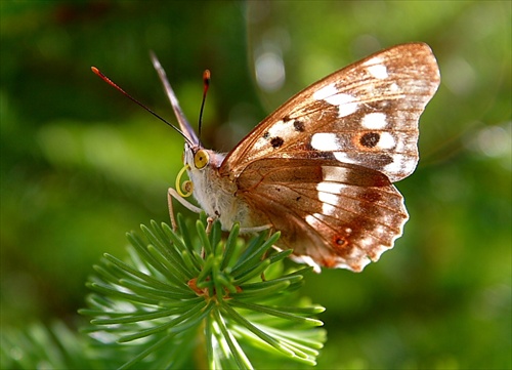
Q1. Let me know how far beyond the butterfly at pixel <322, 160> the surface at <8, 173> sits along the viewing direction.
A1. About 3.0 centimetres.

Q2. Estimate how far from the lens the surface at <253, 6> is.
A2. About 18.4 centimetres.

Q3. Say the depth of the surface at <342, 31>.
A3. About 19.3 centimetres.

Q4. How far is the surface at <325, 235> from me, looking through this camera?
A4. About 15.9 centimetres.

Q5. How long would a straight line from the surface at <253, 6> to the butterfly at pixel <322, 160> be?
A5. About 4.3 centimetres.

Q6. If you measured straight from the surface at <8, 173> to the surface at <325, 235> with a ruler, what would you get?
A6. About 6.1 centimetres.

